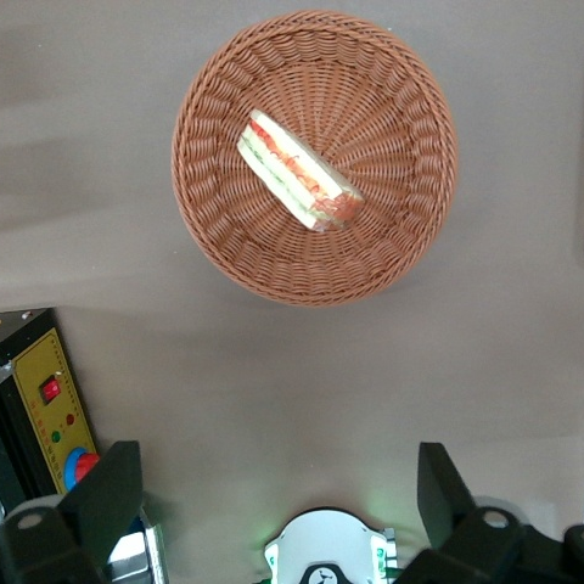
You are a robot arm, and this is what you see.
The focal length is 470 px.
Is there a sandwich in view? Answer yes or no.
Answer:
Yes
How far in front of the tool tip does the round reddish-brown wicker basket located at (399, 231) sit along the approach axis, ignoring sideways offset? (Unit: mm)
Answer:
About 389mm
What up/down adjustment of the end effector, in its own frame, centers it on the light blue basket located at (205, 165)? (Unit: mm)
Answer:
Light blue basket not visible
